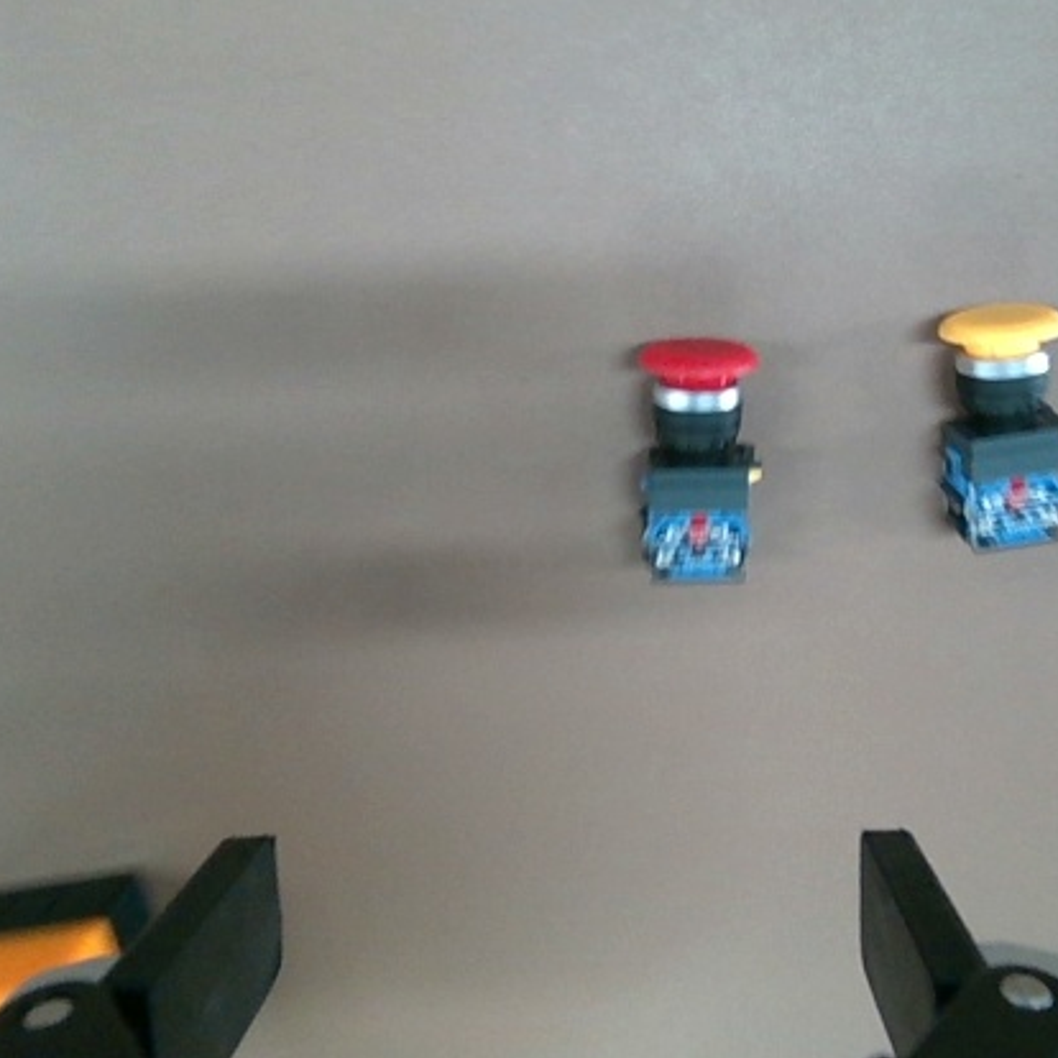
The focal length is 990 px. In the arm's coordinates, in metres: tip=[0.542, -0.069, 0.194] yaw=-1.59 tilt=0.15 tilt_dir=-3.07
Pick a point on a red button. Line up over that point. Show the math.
Red button: at (698, 364)
Spot straight below the gripper: (590, 510)
Error right in the picture ≈ 0.036 m
Error up in the picture ≈ 0.056 m
Picture right, in the arm's axes = (cos(yaw), sin(yaw)) = (cos(-1.59), sin(-1.59)) = (-0.019, -1.000)
Picture up, in the arm's axes = (-sin(yaw), cos(yaw)) = (1.000, -0.019)
Move = error right * picture right + error up * picture up = 0.036 * (-0.019, -1.000) + 0.056 * (1.000, -0.019) = (0.055, -0.037) m
Target = tip + move = (0.542, -0.069) + (0.055, -0.037) = (0.597, -0.106) m
Length of the move = sqrt(0.055^2 + (-0.037)^2) = 0.066 m
Lined up before moving (within 0.02 m)? 0.066 >= 0.02, so no
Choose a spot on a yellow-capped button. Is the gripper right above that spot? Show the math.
Yellow-capped button: at (1000, 330)
Spot straight below the gripper: (590, 510)
Error right in the picture ≈ 0.131 m
Error up in the picture ≈ 0.066 m
Picture right, in the arm's axes = (cos(yaw), sin(yaw)) = (cos(-1.59), sin(-1.59)) = (-0.019, -1.000)
Picture up, in the arm's axes = (-sin(yaw), cos(yaw)) = (1.000, -0.019)
Move = error right * picture right + error up * picture up = 0.131 * (-0.019, -1.000) + 0.066 * (1.000, -0.019) = (0.064, -0.132) m
Target = tip + move = (0.542, -0.069) + (0.064, -0.132) = (0.606, -0.201) m
Length of the move = sqrt(0.064^2 + (-0.132)^2) = 0.147 m
Lined up (within 0.02 m)? 0.147 >= 0.02, so no
